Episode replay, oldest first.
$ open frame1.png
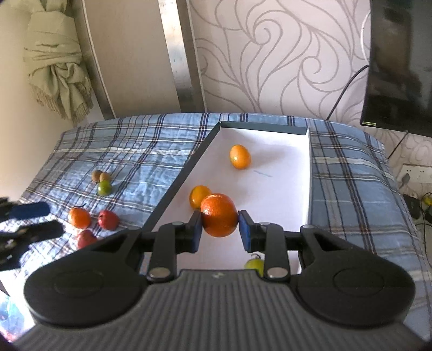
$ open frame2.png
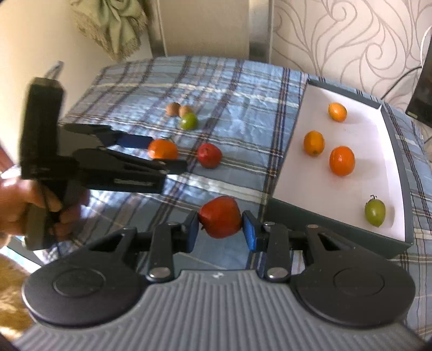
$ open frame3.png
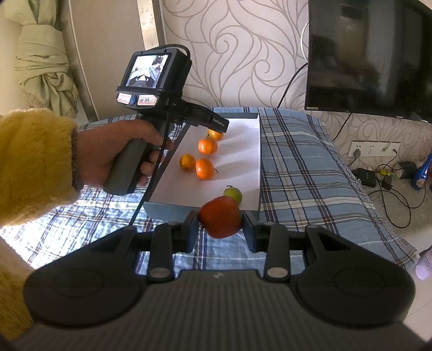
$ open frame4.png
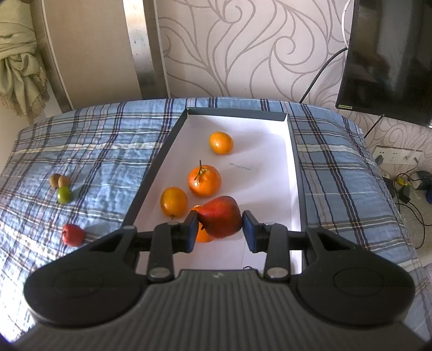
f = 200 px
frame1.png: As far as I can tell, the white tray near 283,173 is 300 mm from the camera.
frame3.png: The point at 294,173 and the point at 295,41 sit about 471 mm from each other.
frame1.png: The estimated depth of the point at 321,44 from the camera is 393 mm.
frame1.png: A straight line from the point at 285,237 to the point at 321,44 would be 517 mm long.
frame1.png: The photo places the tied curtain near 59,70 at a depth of 440 mm.
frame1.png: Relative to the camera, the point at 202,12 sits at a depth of 413 mm.
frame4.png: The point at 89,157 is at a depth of 312 mm.
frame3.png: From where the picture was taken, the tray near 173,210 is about 275 mm away.
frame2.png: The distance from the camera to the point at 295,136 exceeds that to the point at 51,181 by 153 mm.
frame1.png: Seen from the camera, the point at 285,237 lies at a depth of 82 mm.
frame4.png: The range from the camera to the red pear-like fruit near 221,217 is 124 mm.
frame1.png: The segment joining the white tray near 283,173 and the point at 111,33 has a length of 609 mm.
